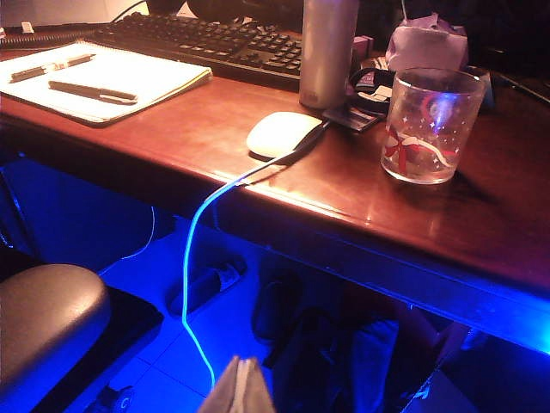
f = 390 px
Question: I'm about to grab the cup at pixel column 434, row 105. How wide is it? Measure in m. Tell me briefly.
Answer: I'd estimate 0.076 meters.

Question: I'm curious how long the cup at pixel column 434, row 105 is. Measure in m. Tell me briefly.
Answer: 0.112 meters or so.

